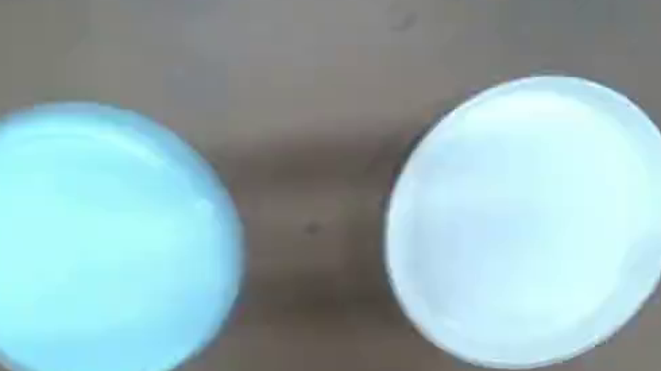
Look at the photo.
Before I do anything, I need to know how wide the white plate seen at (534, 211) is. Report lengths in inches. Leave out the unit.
7
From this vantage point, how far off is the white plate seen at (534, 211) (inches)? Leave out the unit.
13
